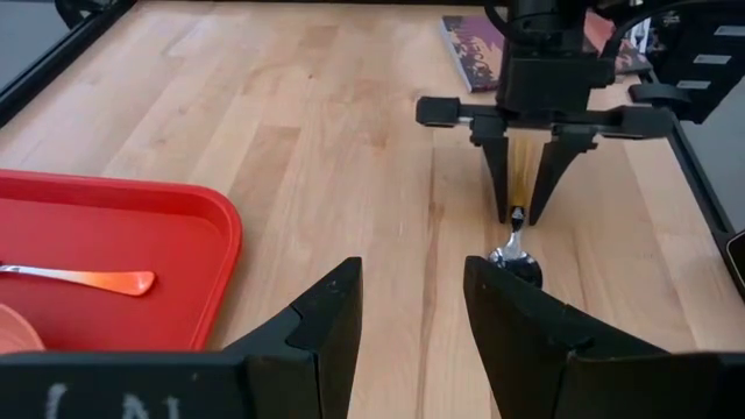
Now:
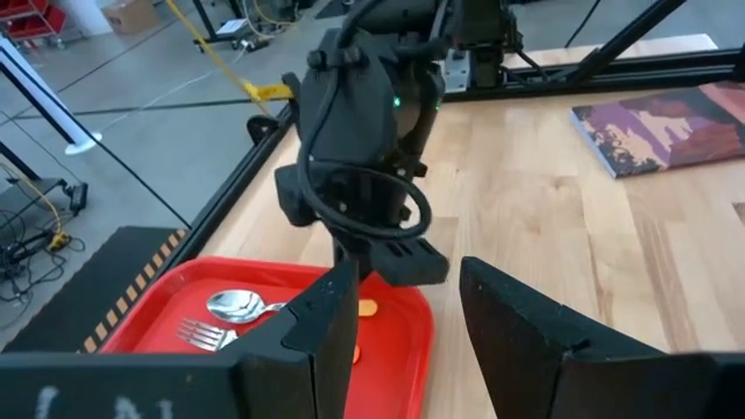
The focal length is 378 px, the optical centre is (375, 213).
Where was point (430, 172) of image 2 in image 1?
[280, 77]
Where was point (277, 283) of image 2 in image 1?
[66, 200]
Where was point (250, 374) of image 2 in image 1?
on the gripper
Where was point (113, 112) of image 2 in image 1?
out of view
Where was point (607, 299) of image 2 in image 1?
[437, 215]
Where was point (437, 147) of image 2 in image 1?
[293, 50]
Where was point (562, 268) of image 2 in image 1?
[400, 182]
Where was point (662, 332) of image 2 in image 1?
[483, 245]
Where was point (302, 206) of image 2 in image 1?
moved
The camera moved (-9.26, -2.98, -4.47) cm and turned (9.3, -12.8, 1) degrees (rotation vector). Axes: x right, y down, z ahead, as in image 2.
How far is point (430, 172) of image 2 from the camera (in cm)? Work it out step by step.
Match in image 1: (280, 77)
Lens distortion: small
With the camera's turn undone = (280, 77) rotated by (-9.3, 12.8, -1) degrees = (367, 147)
Parallax in x = 367 − 430 = -63 px
Pixels from centre = 367 − 375 = -8 px
Depth = (focal length × move right − pixels from centre × move ahead) / parallax = (378 × (-9.26) − (-8) × (-4.47)) / (-63) = (-3500.28 − 35.76) / (-63) = -3536.04 / (-63) = 56.1 cm
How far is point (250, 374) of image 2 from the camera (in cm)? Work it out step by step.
Match in image 1: it moves with the camera, so can't triangulate
Depth ≈ 3.6 cm
